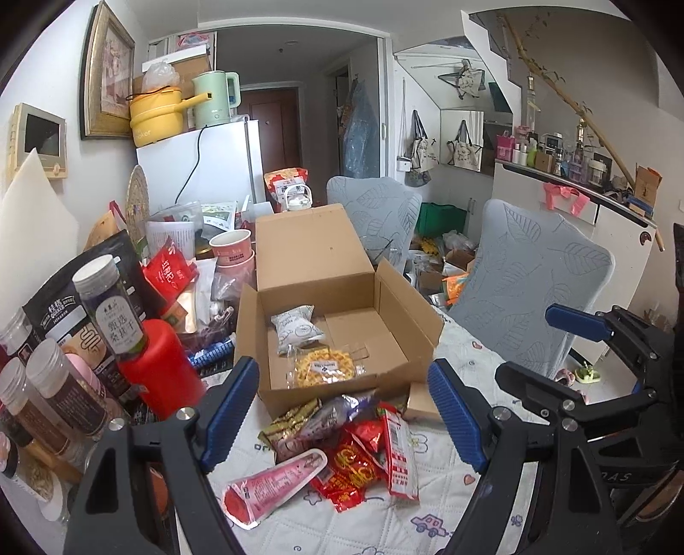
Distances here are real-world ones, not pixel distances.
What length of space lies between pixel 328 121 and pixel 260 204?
2666mm

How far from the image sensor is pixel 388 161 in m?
1.864

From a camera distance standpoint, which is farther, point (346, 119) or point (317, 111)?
point (317, 111)

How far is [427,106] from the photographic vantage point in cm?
175.5

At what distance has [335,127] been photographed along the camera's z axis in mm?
2679

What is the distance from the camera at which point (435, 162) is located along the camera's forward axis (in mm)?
2009

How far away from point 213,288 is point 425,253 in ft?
6.601

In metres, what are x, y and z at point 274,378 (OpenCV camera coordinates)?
(-0.108, 0.146, 0.400)

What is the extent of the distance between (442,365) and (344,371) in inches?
11.56

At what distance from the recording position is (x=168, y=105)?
24.10 inches

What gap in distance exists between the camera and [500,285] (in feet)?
2.172

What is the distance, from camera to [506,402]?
0.322 m

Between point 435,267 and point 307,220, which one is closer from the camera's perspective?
point 307,220

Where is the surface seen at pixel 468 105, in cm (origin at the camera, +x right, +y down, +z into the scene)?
(124.8, -179.6, 186.9)

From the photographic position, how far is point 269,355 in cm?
44.6

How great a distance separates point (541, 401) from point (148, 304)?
0.487 metres

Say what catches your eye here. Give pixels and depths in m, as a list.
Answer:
- red-and-white packet [399, 452]: 0.259 m
- white packet [296, 328]: 0.444 m
- quilted tablecloth [427, 503]: 0.221 m
- waffle packet [325, 367]: 0.382 m
- pink cone packet [274, 482]: 0.237 m
- cardboard box [342, 299]: 0.528 m

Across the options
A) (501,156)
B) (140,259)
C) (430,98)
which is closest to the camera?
(140,259)
